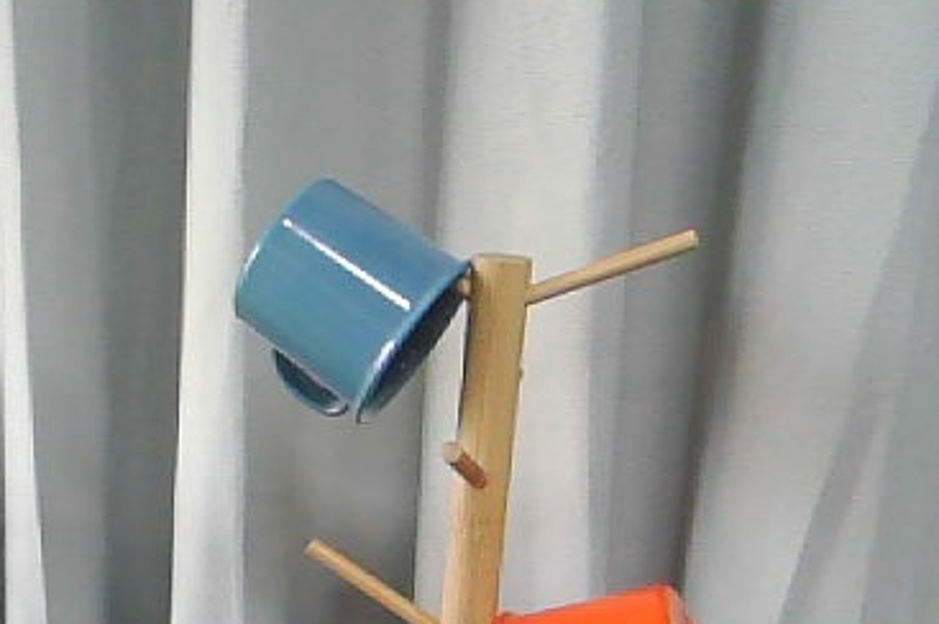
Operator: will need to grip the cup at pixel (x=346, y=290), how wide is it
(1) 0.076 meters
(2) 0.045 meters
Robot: 1
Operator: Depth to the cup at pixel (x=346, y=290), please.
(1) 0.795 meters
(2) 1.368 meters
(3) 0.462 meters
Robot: 3
